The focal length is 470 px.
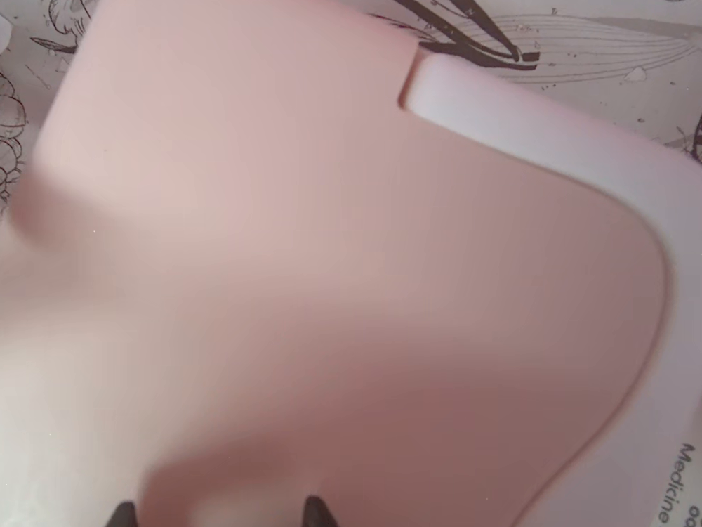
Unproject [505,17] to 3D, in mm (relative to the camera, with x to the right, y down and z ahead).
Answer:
(77, -124, 289)

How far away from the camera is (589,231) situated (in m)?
0.115

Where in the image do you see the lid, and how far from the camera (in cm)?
(282,214), 10.1 cm

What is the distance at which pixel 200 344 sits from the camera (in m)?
0.096

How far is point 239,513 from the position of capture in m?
0.095

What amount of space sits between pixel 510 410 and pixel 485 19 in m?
0.236

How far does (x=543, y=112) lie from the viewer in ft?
0.382

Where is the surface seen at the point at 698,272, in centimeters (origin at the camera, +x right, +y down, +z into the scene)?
(6.6, 0.2, 12.0)

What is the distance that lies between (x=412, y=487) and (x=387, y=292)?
0.121ft

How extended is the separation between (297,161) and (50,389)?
0.230 ft

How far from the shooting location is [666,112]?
306mm

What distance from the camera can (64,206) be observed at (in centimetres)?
9.1

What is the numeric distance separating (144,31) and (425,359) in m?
0.090

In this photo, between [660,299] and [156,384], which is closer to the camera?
[156,384]

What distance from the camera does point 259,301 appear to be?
0.099 meters

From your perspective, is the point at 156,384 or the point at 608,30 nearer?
the point at 156,384

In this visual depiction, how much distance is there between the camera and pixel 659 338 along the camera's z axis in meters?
0.117
